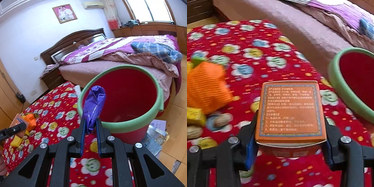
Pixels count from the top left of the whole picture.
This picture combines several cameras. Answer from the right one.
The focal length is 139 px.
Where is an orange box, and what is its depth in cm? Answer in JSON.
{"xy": [291, 113], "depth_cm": 9.1}
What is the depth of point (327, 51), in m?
0.661
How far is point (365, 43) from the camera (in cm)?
64.3
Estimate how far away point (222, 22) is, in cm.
132.3
